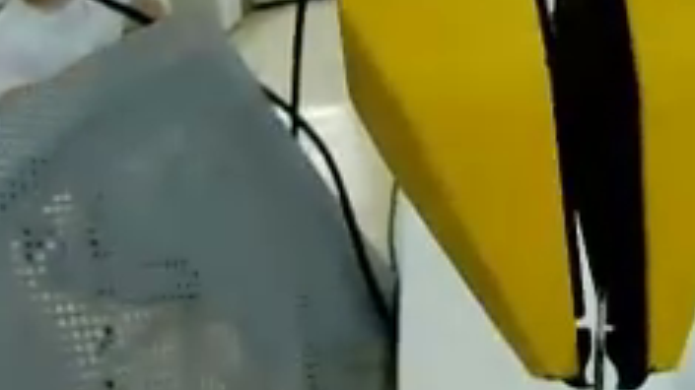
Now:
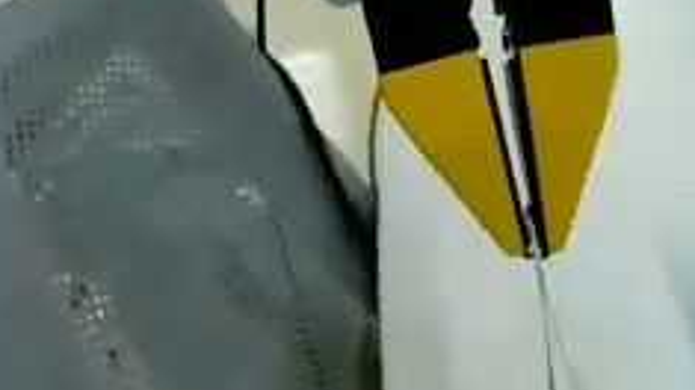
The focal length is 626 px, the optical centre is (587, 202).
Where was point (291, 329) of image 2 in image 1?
out of view
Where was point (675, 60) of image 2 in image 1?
hidden
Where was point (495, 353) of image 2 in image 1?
out of view
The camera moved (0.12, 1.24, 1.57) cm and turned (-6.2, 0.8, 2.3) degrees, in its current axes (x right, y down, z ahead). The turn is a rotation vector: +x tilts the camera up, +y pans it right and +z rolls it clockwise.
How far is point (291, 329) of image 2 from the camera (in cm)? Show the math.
Match in image 1: out of view, so can't triangulate
Depth by eye ≈ 19.5 cm
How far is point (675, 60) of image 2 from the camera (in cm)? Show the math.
Match in image 1: hidden, so can't triangulate
Depth by eye ≈ 37.4 cm
